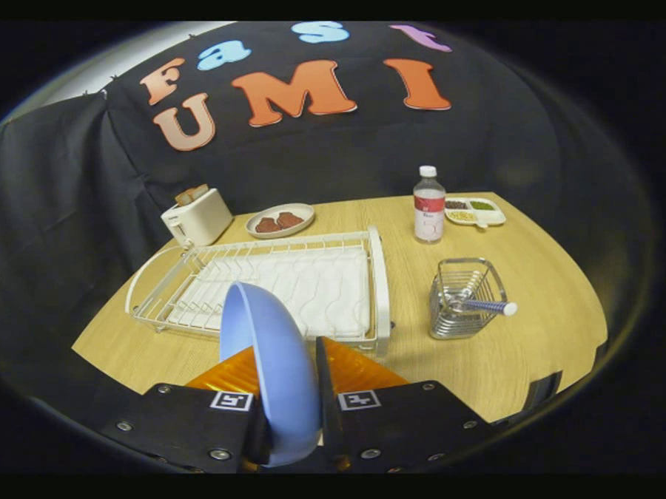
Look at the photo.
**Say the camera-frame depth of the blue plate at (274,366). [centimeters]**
8.7cm.

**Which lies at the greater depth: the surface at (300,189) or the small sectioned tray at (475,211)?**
The surface at (300,189).

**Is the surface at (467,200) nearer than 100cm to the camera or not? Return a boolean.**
True

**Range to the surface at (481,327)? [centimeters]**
26.1cm.

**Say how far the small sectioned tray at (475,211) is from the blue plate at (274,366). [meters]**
0.600m.

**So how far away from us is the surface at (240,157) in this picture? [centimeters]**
70.4cm.

